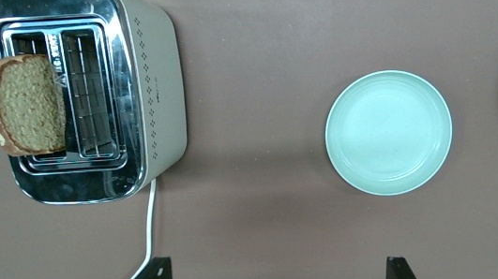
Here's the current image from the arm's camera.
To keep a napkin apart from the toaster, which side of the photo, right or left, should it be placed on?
right

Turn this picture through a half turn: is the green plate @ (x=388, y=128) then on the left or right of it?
left

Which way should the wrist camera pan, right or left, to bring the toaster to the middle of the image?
left

